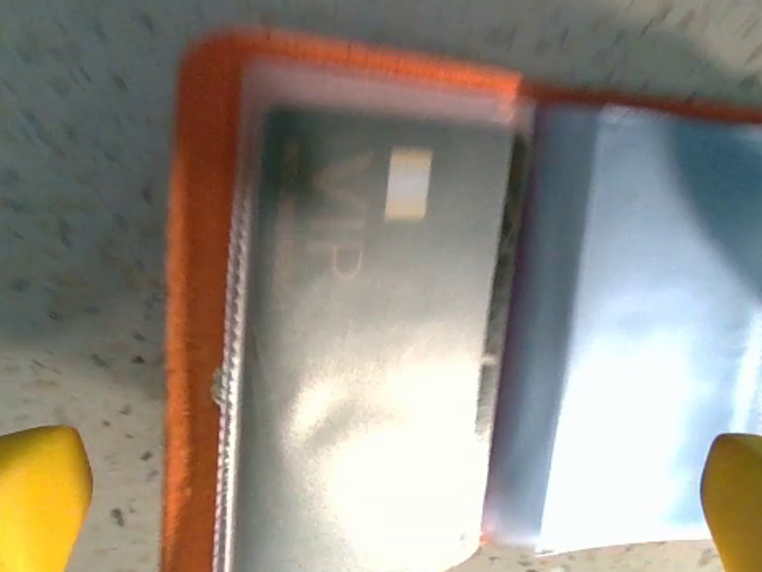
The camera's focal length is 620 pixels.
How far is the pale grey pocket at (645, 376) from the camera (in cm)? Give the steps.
Real span ≈ 9.5 cm
Endpoints: (624, 544), (678, 116)
Span in pixels = √((678 − 624)² + (544 − 116)²) = 431 px
Depth = focal length × real span / span in pixels = 620 × 9.5 / 431 = 13.7 cm
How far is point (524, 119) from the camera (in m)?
0.119
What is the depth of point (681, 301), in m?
0.132
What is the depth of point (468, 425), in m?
0.118
